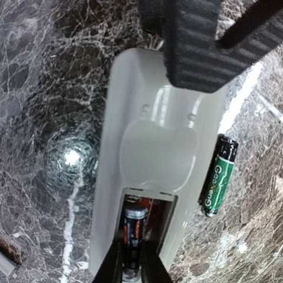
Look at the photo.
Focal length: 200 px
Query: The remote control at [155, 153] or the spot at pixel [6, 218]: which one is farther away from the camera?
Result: The spot at pixel [6, 218].
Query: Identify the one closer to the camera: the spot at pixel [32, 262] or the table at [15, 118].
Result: The table at [15, 118].
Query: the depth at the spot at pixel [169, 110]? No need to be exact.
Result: 73mm.
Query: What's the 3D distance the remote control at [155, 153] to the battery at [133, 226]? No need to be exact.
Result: 36mm.
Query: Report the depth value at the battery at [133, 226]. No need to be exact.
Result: 86mm.
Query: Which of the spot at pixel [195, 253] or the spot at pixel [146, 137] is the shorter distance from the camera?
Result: The spot at pixel [146, 137].
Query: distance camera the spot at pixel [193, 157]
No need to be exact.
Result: 78mm.
